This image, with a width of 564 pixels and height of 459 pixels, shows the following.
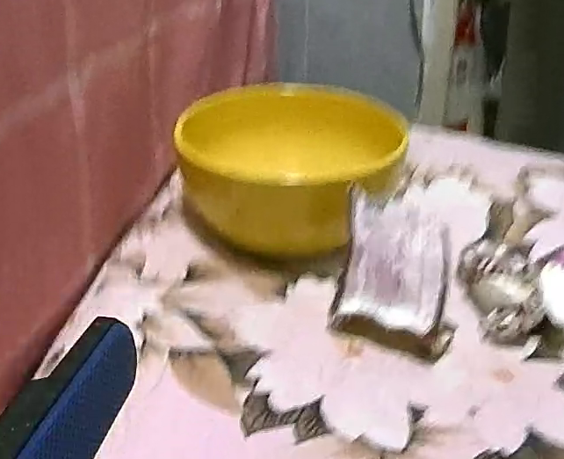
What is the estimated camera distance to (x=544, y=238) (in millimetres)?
298

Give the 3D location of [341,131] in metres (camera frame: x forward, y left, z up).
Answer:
(0.365, -0.040, 0.067)

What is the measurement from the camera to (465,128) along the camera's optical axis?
5.282 ft

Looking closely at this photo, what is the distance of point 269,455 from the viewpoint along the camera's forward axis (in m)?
0.19

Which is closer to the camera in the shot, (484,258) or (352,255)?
(352,255)

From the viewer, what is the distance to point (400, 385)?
0.22m

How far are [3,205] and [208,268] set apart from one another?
0.12 m

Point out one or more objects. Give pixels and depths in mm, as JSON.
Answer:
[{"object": "yellow bowl", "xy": [291, 178], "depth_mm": 257}, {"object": "packet", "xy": [394, 280], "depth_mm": 242}]

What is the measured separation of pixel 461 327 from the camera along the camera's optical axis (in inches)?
10.30

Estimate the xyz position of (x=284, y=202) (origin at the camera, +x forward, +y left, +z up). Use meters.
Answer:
(0.265, -0.001, 0.013)

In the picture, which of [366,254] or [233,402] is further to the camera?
[366,254]

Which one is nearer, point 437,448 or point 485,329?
point 437,448

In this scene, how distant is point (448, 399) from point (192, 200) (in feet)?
0.56

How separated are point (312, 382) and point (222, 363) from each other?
39mm

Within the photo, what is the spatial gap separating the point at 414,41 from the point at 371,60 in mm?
65

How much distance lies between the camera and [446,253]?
0.794ft

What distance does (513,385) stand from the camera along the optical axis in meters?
0.22

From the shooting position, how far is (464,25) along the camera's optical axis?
4.848 ft
